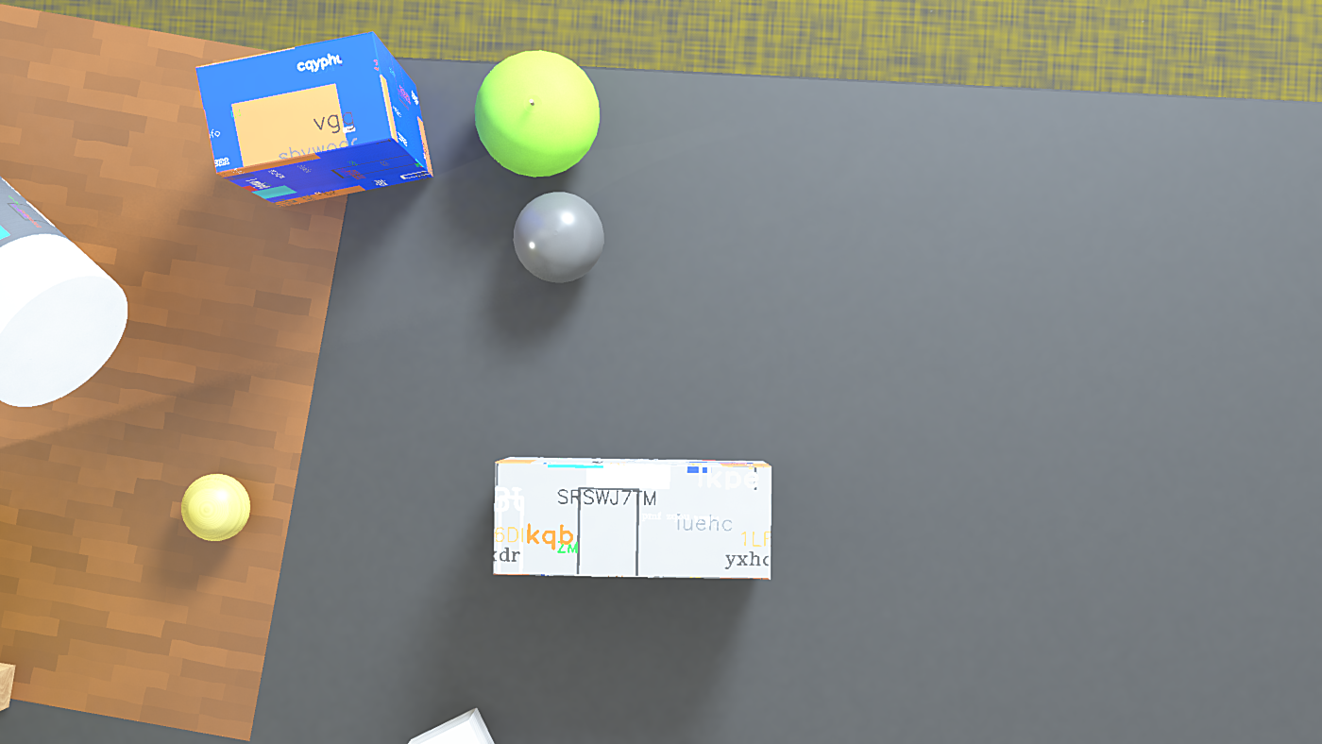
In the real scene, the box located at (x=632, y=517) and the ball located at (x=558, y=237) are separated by 18 centimetres, point to point.
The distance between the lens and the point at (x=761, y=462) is 109 centimetres.
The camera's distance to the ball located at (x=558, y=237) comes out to 106 centimetres.
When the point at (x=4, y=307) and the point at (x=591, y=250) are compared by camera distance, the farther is the point at (x=591, y=250).
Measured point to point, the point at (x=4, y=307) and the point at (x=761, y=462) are 46 centimetres apart.
